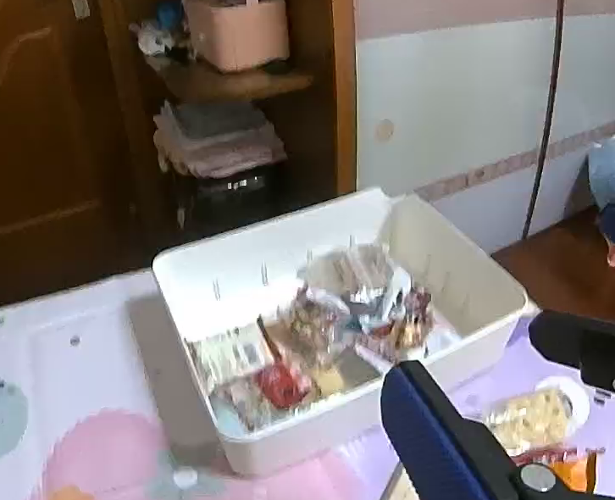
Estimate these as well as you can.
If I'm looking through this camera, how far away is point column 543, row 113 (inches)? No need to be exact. About 57 inches
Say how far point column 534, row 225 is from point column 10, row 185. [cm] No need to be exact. About 179 centimeters
